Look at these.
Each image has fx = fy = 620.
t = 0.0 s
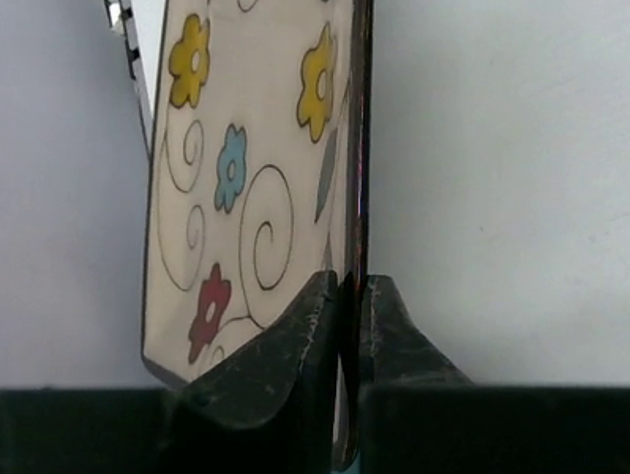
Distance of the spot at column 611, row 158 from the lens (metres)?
The camera is 0.217 m from the spot at column 611, row 158.

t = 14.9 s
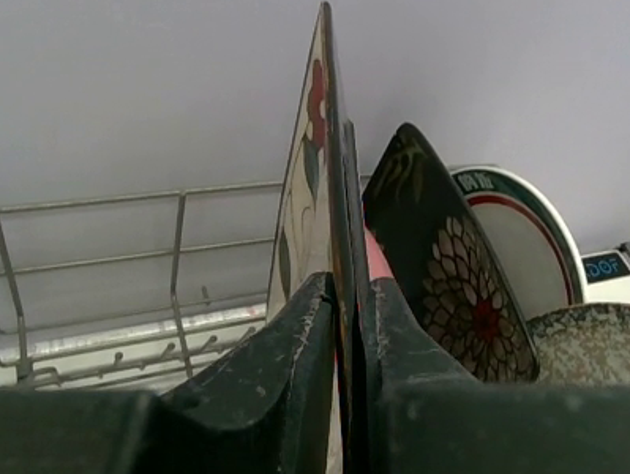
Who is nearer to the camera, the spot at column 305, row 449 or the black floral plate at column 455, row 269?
The spot at column 305, row 449 is the nearer one.

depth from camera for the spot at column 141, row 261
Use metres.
Around 0.470 m.

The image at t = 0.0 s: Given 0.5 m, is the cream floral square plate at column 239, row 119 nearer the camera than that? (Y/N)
Y.

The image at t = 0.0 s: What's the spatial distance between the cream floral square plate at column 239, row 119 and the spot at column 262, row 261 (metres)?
That's roughly 0.059 m.

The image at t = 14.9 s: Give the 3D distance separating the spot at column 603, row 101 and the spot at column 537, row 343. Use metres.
0.239 m

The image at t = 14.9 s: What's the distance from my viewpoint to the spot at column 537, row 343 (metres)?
About 0.371 m from the camera.

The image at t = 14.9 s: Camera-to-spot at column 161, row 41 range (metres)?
Around 0.326 m.

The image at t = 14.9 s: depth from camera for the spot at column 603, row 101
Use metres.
Its depth is about 0.492 m.

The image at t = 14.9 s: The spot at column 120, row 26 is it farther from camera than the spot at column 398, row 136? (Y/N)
N.

